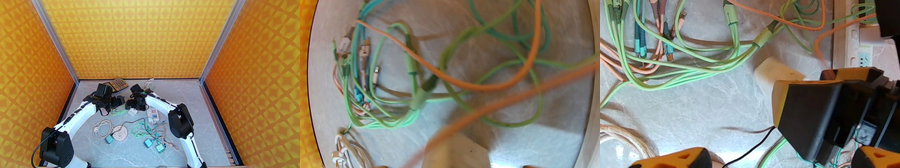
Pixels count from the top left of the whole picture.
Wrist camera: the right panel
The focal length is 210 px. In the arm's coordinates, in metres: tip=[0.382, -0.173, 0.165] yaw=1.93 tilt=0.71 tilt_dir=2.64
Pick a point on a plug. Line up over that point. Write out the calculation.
Plug: at (775, 71)
Where the gripper would land: (704, 92)
Offset right in the picture ≈ 0.071 m
Offset up in the picture ≈ 0.024 m
Picture right, in the arm's axes = (cos(yaw), sin(yaw)) = (cos(1.93), sin(1.93)) = (-0.352, 0.936)
Picture up, in the arm's axes = (-sin(yaw), cos(yaw)) = (-0.936, -0.352)
Move = offset right * picture right + offset up * picture up = 0.071 * (-0.352, 0.936) + 0.024 * (-0.936, -0.352) = (-0.047, 0.058) m
New position = tip + move = (0.382, -0.173) + (-0.047, 0.058) = (0.335, -0.115) m
Distance to move = sqrt((-0.047)^2 + 0.058^2) = 0.075 m
Lined up before the move (within 0.02 m)? 0.075 >= 0.02, so no
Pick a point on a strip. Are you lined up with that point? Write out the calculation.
Strip: at (847, 14)
Where the gripper would land: (704, 92)
Offset right in the picture ≈ 0.199 m
Offset up in the picture ≈ 0.101 m
Picture right, in the arm's axes = (cos(yaw), sin(yaw)) = (cos(1.93), sin(1.93)) = (-0.352, 0.936)
Picture up, in the arm's axes = (-sin(yaw), cos(yaw)) = (-0.936, -0.352)
Move = offset right * picture right + offset up * picture up = 0.199 * (-0.352, 0.936) + 0.101 * (-0.936, -0.352) = (-0.165, 0.151) m
New position = tip + move = (0.382, -0.173) + (-0.165, 0.151) = (0.217, -0.022) m
Distance to move = sqrt((-0.165)^2 + 0.151^2) = 0.224 m
Lined up (within 0.02 m)? 0.224 >= 0.02, so no
